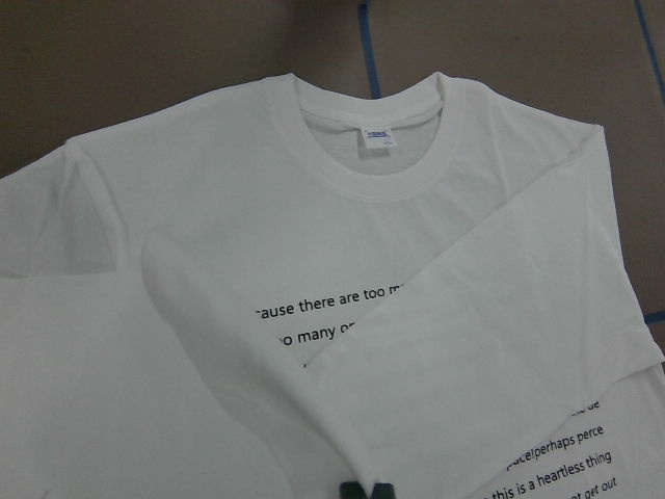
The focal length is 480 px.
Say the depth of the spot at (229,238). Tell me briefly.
Roughly 14 inches.
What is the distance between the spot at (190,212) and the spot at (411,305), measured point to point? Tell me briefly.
Just about 8 inches.
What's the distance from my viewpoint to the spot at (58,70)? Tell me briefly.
About 14 inches.
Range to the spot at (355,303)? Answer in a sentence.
The spot at (355,303) sits about 15 inches away.
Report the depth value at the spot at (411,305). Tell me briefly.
About 16 inches.
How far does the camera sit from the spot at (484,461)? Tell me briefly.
15 inches or so.
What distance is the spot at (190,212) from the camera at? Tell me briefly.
14 inches.
